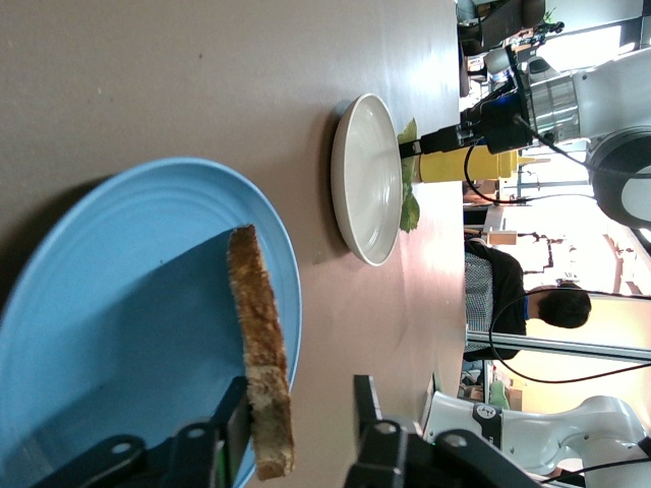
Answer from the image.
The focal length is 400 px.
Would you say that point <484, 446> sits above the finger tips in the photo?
no

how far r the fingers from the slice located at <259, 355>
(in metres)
0.027 m

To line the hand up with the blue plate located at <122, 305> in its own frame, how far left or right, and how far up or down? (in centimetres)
9.2 cm to the left, 3.1 cm up

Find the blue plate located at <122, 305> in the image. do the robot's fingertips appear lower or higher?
lower

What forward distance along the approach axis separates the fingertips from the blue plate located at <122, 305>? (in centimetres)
3.2 cm

